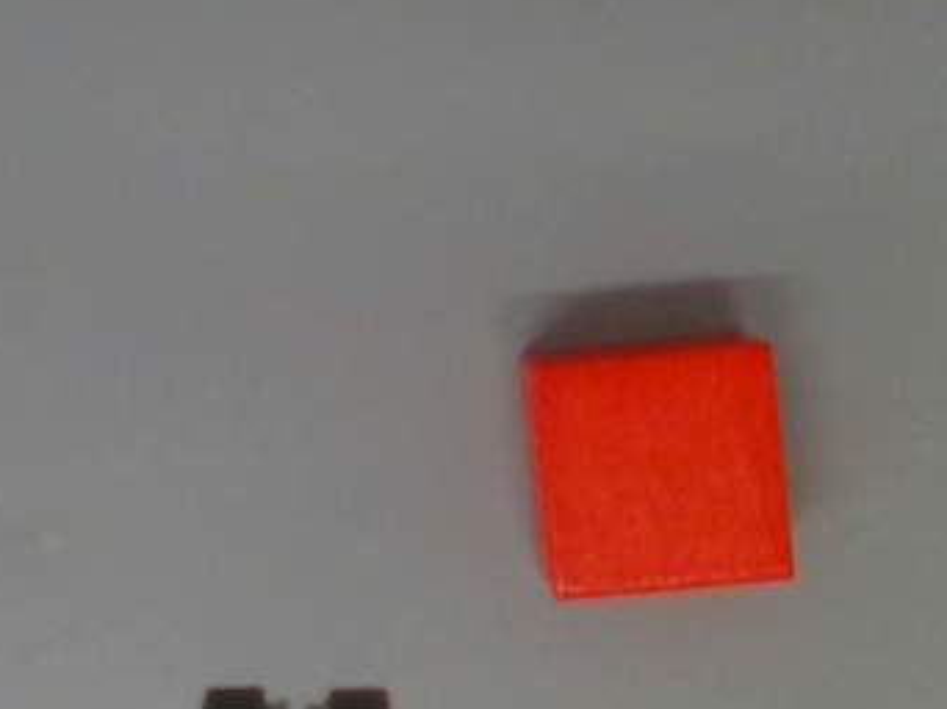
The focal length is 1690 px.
* **estimated width of the small red block:** 46 mm.
* **the small red block camera depth:** 316 mm.
